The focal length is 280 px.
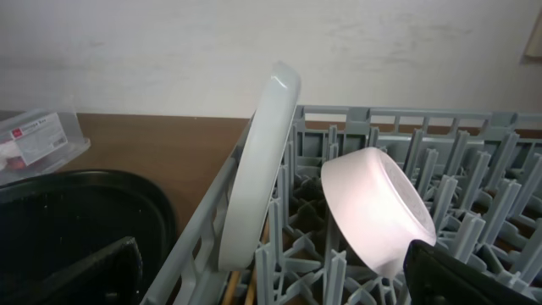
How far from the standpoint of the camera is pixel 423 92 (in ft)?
1.823

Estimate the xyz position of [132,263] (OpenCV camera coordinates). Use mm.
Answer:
(-45, 37, 90)

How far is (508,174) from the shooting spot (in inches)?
15.22

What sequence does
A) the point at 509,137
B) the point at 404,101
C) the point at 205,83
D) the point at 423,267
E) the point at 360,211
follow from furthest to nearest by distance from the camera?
the point at 205,83, the point at 404,101, the point at 509,137, the point at 360,211, the point at 423,267

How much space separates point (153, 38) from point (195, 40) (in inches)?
3.82

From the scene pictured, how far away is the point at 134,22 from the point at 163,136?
25.7 centimetres

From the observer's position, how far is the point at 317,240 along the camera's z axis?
29.8cm

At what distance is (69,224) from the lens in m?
0.356

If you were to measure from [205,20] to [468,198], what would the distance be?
54.9cm

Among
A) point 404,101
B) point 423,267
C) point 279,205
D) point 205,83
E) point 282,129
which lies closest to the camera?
point 423,267

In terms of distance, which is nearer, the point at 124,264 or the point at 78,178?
the point at 124,264

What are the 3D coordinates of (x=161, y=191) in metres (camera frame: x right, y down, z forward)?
(-0.145, 0.054, 0.371)

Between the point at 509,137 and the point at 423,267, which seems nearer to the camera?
the point at 423,267

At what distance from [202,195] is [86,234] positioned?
0.495ft

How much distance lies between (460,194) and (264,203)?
0.289 meters

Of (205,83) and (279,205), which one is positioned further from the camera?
(205,83)

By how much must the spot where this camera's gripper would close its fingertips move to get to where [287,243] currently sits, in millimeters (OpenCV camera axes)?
(21, 67, 209)

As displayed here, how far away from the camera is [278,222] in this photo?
0.809 feet

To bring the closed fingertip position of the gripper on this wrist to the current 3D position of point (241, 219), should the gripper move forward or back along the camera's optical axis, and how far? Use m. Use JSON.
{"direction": "forward", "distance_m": 0.089}

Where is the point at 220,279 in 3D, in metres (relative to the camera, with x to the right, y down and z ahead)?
(-0.043, 0.114, 0.244)

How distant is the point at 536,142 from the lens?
372 millimetres

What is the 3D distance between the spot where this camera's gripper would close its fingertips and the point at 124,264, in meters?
0.046

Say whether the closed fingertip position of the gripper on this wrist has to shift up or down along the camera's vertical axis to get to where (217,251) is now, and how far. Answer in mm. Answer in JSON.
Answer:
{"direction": "down", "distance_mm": 52}

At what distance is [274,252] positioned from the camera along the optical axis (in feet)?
0.867

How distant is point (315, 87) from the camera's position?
0.590 m

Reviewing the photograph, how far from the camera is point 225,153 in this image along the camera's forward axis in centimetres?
51.0

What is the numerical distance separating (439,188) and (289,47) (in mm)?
400
